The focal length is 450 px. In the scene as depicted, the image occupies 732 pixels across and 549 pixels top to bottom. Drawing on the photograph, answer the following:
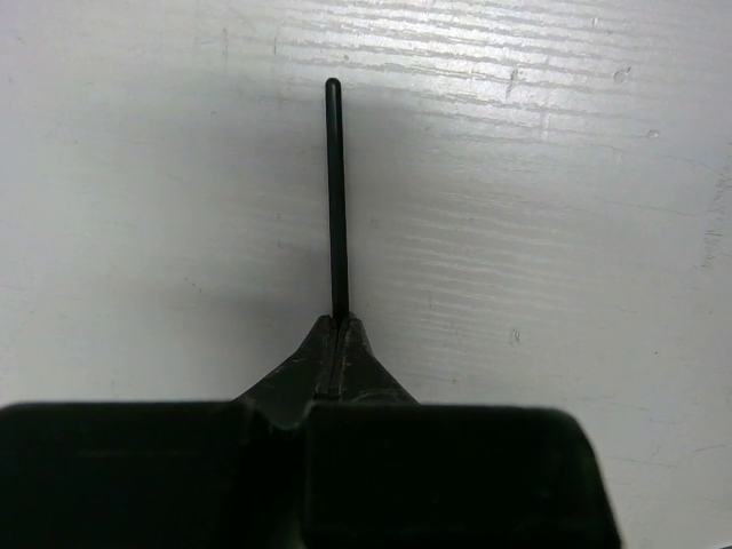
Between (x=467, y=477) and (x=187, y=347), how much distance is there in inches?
5.56

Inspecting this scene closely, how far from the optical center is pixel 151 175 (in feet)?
0.44

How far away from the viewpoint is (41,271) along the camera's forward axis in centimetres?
14.7

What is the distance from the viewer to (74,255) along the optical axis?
14.4 cm

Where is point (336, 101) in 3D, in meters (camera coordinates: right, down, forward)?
(-0.006, -0.050, 0.125)

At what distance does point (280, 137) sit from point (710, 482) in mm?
199

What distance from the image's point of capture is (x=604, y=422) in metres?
0.16

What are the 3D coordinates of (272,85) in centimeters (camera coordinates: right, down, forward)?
(-2.4, -5.4, 12.5)

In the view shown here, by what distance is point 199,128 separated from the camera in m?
0.13

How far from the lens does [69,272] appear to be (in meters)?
0.15

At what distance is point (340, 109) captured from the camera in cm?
12.6

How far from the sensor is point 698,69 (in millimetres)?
120

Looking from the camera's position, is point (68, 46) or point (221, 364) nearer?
point (68, 46)

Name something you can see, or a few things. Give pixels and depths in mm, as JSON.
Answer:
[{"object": "thin black stick", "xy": [334, 195], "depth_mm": 135}, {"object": "white table", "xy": [550, 172], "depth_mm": 131}]

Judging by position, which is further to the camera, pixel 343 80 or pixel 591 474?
pixel 343 80

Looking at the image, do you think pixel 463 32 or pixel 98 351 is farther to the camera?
pixel 98 351

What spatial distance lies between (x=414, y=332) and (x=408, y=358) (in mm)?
10

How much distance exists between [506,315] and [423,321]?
0.03 metres
